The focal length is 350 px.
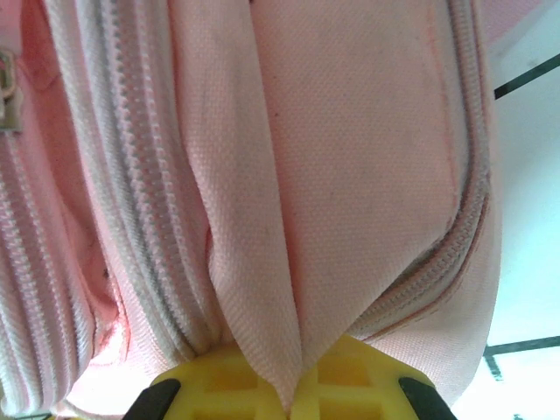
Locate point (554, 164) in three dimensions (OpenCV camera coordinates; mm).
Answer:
(106, -19, 132)

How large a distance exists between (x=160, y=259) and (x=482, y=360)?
0.156 meters

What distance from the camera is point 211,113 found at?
6.0 cm

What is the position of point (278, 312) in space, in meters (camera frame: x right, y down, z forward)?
(0.000, 0.018, 0.062)

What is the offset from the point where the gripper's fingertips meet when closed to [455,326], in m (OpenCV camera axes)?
(0.050, -0.001, 0.009)

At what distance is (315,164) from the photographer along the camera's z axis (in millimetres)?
68

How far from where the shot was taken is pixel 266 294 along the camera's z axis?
62mm

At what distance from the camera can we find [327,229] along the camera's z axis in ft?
0.221

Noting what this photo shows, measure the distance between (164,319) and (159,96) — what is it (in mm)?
44

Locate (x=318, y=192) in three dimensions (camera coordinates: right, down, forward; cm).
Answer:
(0.8, -0.4, 6.7)

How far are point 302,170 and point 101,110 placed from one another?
0.038m

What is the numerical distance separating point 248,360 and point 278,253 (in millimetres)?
20

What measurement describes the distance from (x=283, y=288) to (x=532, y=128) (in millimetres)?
130

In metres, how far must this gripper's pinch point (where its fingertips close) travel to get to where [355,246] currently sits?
0.039

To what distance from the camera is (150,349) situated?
78 mm

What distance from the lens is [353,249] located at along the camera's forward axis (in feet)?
0.224

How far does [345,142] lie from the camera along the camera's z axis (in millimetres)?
69

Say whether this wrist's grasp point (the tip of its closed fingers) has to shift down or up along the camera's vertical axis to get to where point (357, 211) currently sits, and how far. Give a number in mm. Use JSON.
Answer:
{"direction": "up", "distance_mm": 35}

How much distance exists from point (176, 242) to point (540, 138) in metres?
0.143

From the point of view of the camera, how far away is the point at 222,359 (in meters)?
0.070

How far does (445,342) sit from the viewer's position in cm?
10.5

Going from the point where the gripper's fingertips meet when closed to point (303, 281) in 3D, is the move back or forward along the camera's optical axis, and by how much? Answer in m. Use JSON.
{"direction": "back", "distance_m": 0.027}
